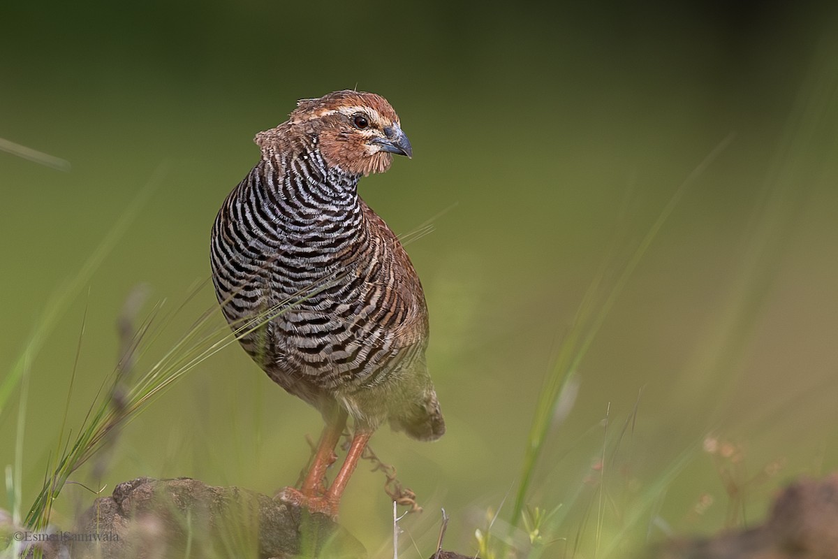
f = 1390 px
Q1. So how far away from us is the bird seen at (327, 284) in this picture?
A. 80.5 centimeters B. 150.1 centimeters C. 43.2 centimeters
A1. C

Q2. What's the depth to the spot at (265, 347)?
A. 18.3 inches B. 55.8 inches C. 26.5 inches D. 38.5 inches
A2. A

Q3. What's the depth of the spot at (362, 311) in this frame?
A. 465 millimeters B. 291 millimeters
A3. A

